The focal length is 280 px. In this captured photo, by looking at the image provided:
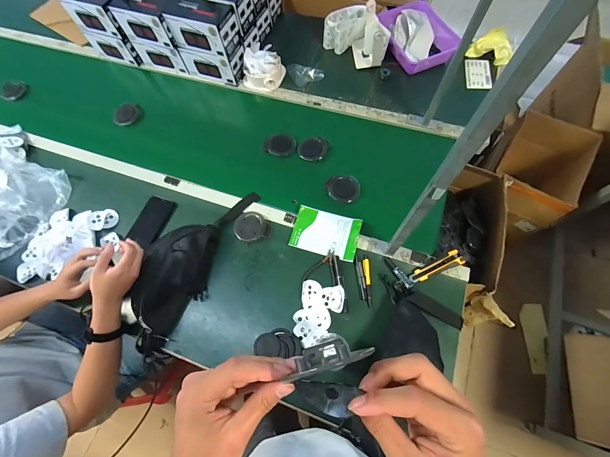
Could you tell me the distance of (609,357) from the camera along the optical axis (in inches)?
36.82

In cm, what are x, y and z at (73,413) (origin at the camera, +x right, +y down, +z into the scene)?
(-49.3, 39.5, 59.1)

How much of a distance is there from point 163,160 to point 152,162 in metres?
0.052

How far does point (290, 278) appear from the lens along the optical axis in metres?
0.708

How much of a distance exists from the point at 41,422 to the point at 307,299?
587 mm

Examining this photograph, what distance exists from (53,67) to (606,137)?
7.634 ft

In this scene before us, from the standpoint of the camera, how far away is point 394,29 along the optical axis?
1001 millimetres

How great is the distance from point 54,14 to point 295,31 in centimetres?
101.7

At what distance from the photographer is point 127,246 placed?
613 mm

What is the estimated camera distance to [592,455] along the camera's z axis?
0.928m

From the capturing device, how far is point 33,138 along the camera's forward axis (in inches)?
37.43

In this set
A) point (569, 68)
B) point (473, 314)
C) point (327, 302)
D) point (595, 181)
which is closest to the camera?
point (327, 302)

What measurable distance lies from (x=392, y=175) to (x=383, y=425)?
1.959ft

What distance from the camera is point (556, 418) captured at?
1.035 metres

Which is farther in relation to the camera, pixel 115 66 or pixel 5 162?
pixel 115 66

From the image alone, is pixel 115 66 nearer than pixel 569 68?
Yes

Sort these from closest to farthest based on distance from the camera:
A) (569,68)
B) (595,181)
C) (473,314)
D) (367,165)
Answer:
(367,165) < (473,314) < (595,181) < (569,68)

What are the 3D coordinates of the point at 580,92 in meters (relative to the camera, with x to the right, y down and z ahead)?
(1.277, -0.632, 1.283)

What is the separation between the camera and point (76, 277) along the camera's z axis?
649 millimetres

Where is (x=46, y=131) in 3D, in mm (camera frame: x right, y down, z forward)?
(-1060, -397, 1136)

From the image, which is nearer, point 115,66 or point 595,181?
point 115,66

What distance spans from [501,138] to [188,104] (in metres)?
1.466

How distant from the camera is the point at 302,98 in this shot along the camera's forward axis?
37.37 inches
